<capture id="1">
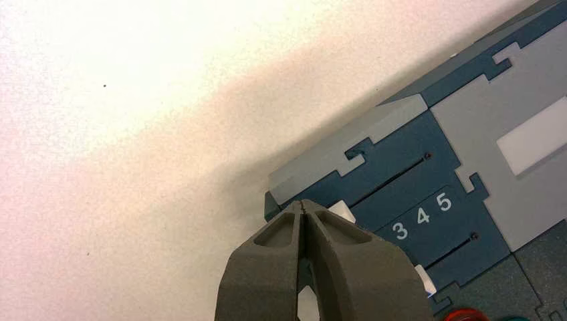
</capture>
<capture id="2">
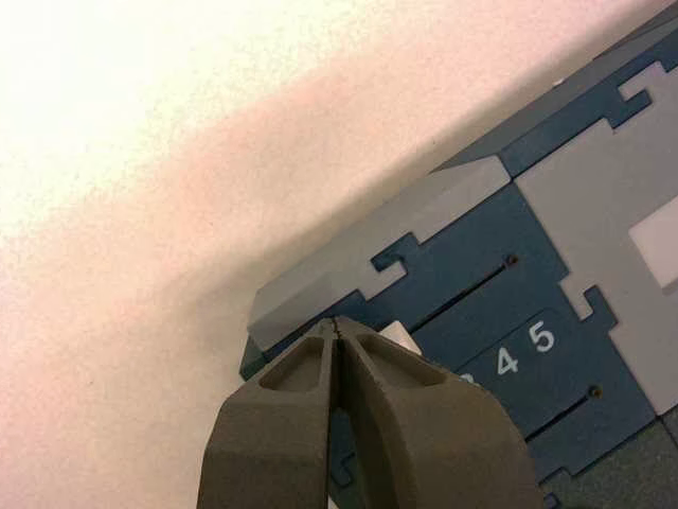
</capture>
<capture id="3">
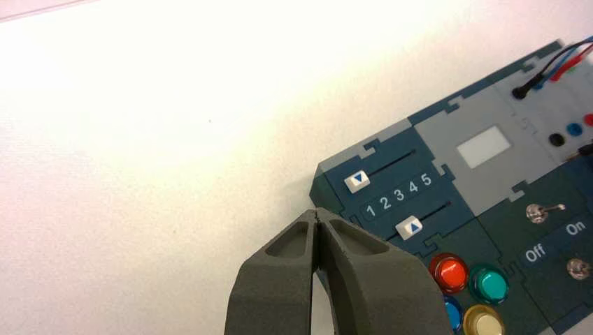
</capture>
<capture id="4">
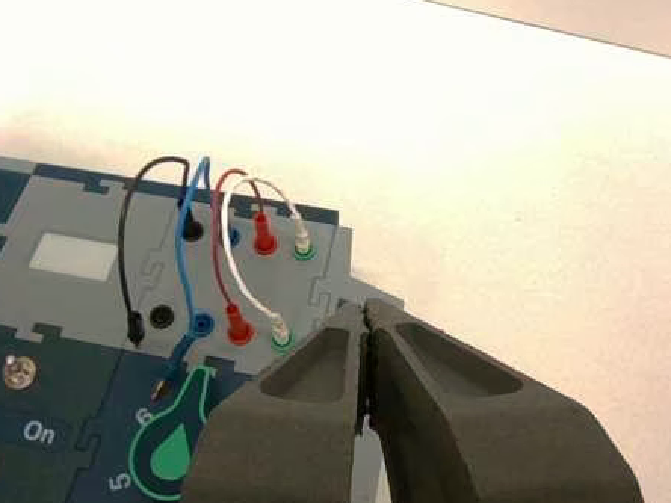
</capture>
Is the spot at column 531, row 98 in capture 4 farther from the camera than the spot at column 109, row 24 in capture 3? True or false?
true
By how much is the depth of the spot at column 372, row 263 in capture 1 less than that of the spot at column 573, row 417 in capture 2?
3.5 in
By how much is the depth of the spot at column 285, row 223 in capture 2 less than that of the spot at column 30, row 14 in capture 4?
14.4 in
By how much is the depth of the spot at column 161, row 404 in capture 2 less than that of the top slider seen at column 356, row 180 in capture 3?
1.4 in
